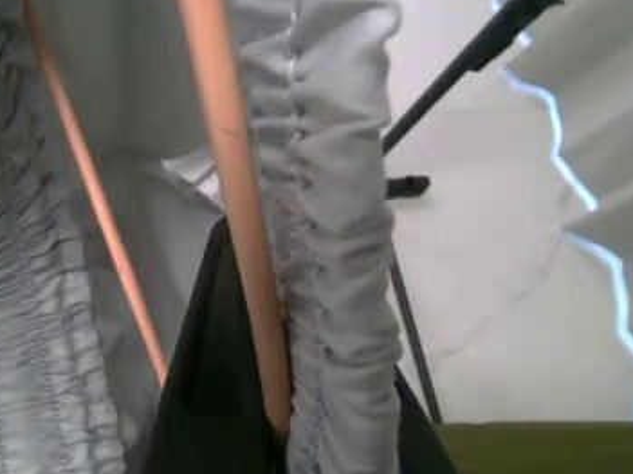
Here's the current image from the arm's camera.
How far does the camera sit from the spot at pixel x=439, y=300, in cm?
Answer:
Approximately 126.6 centimetres.
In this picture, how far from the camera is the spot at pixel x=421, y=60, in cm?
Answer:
Somewhere near 145.9 centimetres.
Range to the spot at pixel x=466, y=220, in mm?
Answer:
Maybe 1354 millimetres.
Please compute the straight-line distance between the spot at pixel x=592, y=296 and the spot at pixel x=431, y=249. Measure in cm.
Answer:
Best guess: 38.6 centimetres.
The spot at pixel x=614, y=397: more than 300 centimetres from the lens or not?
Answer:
nope
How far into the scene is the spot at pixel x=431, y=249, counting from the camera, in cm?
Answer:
It's 130.0 centimetres away.
